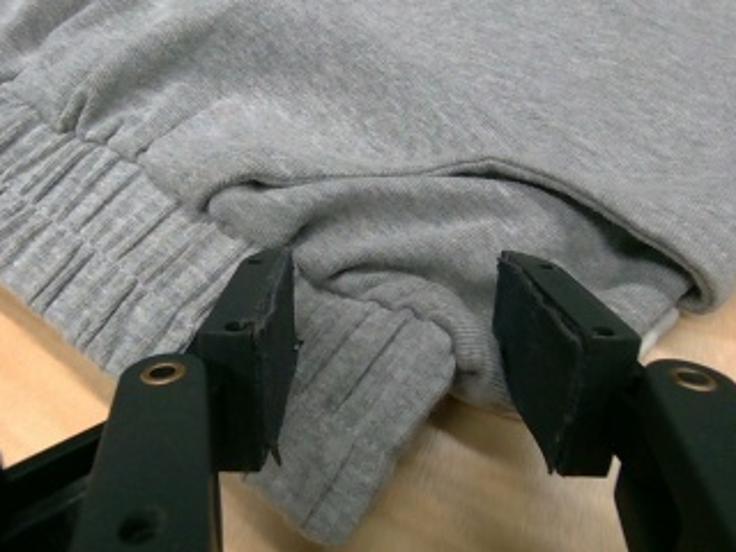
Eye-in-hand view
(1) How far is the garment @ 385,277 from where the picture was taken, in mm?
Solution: 100 mm
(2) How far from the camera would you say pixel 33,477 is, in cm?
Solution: 6.1 cm
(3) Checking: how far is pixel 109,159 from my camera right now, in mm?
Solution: 123 mm
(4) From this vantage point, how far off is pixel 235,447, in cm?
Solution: 7.3 cm
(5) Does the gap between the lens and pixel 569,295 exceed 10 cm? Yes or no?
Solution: no
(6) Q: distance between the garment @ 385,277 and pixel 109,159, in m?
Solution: 0.078 m
